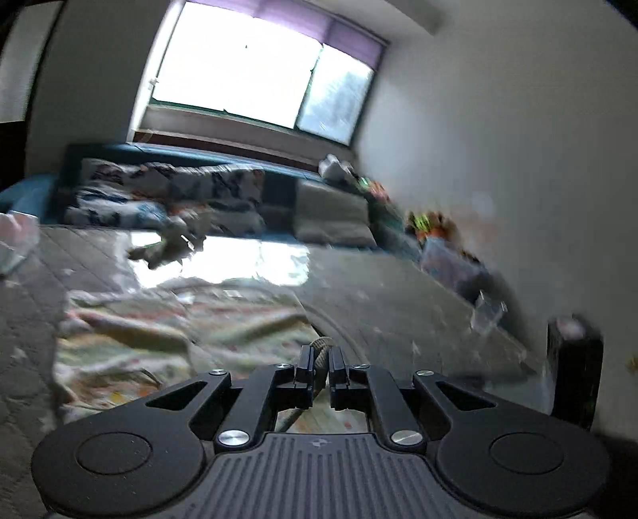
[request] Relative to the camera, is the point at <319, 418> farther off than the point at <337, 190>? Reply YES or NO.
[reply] NO
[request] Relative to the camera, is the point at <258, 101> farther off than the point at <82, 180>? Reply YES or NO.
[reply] YES
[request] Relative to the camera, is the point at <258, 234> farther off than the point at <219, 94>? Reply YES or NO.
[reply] NO
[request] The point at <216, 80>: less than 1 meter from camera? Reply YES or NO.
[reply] NO
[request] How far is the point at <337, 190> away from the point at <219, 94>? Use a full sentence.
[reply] A straight line from the point at <337, 190> to the point at <219, 94> would be 1.39 meters long.
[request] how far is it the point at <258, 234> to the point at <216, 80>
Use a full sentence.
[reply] The direct distance between the point at <258, 234> and the point at <216, 80> works out to 1.59 meters.
